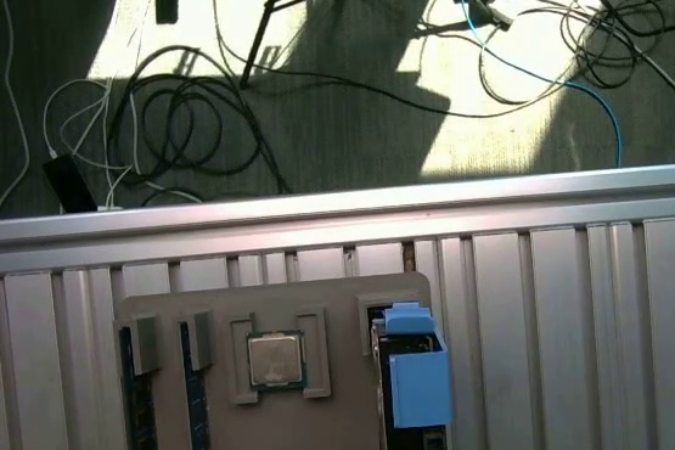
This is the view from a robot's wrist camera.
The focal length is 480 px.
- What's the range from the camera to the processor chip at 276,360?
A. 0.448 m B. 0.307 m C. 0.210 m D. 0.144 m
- B
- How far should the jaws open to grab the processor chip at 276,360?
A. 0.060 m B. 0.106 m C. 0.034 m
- C
